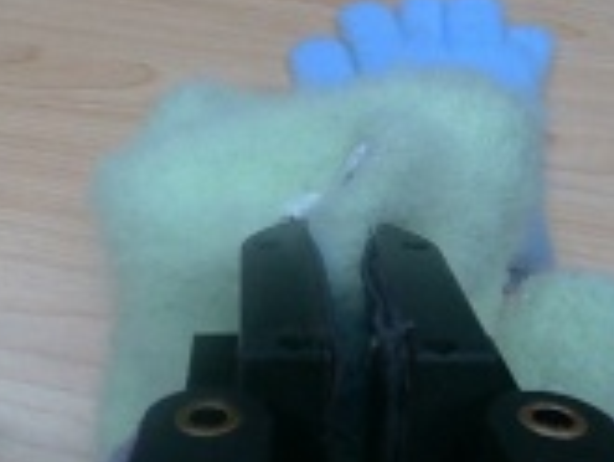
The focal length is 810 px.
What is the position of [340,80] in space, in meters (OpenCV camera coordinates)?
(0.011, -0.049, 0.269)

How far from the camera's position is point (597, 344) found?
0.492 ft

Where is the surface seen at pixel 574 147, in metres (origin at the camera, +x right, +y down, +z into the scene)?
(0.086, -0.027, 0.268)

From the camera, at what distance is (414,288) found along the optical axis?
88 millimetres

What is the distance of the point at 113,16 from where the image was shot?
292mm

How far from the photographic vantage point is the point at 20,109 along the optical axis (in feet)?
0.850

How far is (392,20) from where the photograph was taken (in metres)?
0.290

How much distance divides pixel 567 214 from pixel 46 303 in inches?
6.09

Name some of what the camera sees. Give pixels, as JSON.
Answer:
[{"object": "pale green fluffy mitten", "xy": [321, 184]}]

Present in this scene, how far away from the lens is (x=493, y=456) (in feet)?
0.221

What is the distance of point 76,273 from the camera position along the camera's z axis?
8.73 inches

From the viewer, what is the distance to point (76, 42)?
28.2 centimetres
